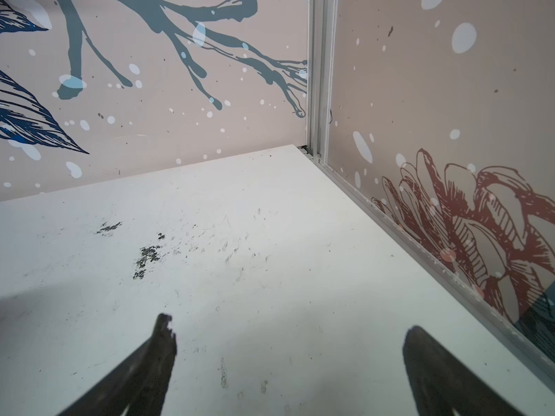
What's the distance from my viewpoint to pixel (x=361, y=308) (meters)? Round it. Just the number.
0.22
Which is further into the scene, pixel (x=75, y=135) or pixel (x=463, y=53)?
pixel (x=75, y=135)
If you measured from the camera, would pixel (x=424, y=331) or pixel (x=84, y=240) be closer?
pixel (x=424, y=331)
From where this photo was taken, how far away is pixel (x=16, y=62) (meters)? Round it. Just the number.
0.34
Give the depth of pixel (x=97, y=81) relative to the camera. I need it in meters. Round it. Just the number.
0.38
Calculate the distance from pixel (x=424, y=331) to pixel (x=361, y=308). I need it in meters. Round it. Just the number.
0.15
